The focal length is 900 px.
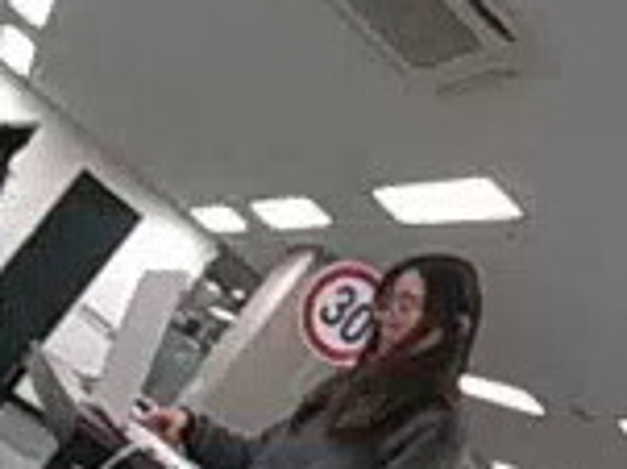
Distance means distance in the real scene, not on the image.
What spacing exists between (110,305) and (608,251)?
457.4cm

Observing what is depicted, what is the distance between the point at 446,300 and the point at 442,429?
0.937 feet

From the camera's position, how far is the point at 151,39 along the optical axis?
17.781 feet

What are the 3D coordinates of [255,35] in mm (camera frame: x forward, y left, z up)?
(4560, 286, 970)

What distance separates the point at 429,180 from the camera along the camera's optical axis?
4558mm

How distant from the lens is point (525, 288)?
4845 millimetres

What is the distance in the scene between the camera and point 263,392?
5.42 meters

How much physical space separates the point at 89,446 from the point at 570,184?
2911 mm

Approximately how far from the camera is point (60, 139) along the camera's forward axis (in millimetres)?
7665

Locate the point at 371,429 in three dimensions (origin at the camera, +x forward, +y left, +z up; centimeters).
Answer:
(167.4, -10.9, -37.0)

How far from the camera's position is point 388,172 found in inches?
189.55

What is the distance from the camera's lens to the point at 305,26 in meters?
4.17

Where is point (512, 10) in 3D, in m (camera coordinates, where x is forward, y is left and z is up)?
(3.150, -0.679, 0.757)

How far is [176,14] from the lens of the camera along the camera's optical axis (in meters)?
4.95

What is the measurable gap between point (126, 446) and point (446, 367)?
2.363ft

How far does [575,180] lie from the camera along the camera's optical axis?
146.01 inches

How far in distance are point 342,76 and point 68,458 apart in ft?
10.84
